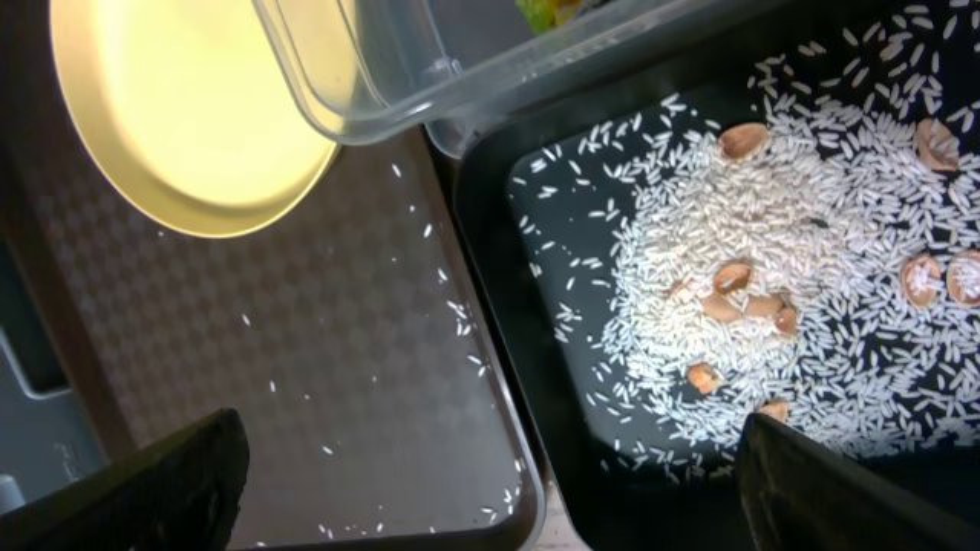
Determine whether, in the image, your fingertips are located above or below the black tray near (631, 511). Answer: above
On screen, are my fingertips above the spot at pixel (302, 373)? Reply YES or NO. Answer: NO
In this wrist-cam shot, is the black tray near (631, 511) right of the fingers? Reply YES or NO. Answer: YES
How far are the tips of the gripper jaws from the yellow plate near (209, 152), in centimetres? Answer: 24.9 cm
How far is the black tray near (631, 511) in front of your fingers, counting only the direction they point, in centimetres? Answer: 8.9 cm
